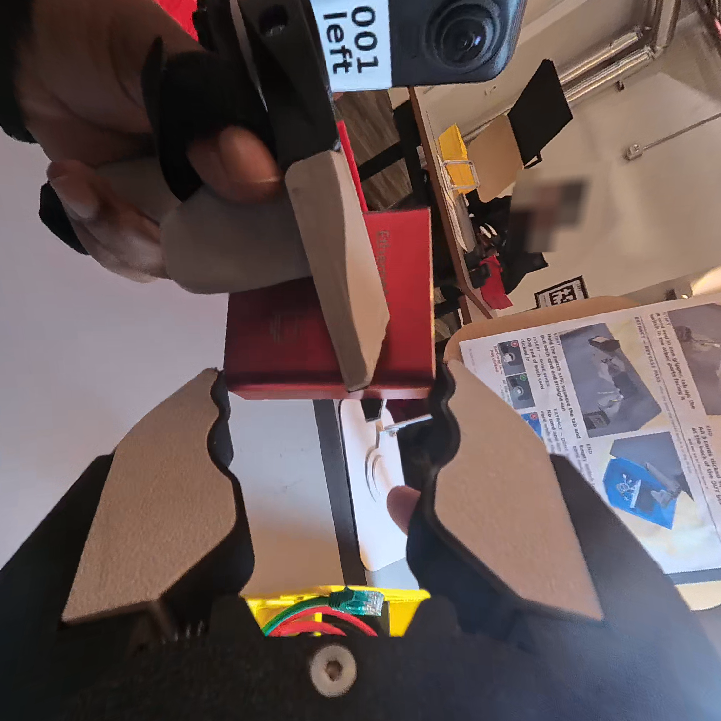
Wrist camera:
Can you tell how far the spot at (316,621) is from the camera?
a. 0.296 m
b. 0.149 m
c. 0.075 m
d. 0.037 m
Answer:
a
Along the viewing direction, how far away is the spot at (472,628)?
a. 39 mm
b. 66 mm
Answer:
b
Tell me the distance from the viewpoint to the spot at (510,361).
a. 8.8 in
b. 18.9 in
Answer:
b
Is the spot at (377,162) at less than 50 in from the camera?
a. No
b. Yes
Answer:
a
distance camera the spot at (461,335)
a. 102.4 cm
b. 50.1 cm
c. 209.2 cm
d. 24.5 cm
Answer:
b
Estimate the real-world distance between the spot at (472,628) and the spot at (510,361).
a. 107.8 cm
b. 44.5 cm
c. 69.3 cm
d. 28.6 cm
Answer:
b
